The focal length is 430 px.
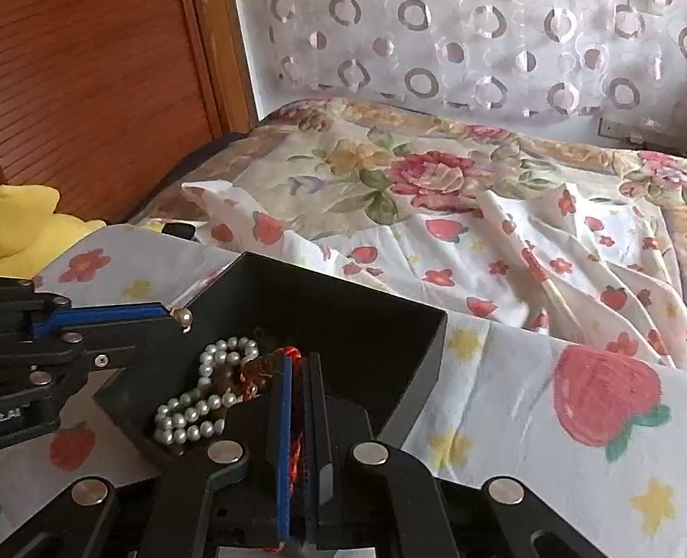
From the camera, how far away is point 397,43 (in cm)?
170.8

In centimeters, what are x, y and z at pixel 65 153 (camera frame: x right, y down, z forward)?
(-60.1, -27.1, 77.3)

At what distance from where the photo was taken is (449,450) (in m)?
0.206

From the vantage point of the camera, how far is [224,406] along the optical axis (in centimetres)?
20.8

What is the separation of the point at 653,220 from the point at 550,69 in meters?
1.076

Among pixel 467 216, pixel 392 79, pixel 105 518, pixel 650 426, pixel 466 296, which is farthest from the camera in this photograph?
pixel 392 79

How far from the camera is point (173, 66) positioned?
39.37 inches

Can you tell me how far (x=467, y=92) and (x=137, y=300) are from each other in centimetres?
179.8

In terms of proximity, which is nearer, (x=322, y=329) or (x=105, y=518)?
(x=105, y=518)

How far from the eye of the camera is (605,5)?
1228 mm

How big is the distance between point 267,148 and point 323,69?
1096 millimetres

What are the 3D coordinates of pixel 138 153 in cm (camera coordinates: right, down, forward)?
(-51.2, -31.6, 97.4)

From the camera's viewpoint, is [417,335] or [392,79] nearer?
[417,335]

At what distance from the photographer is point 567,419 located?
0.209 metres

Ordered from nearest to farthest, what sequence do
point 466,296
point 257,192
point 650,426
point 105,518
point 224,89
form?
point 105,518 < point 650,426 < point 466,296 < point 257,192 < point 224,89

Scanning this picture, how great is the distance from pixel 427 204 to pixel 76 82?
0.811 m

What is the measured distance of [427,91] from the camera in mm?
1809

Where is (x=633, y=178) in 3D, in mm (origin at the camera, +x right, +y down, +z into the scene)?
(734, -235, 885)

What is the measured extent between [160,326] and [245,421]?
0.273 ft

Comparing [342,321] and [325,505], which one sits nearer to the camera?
[325,505]

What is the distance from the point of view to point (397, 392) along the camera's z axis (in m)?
0.224

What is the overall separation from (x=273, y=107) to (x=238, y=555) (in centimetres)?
227.3

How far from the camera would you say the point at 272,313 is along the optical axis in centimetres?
26.0
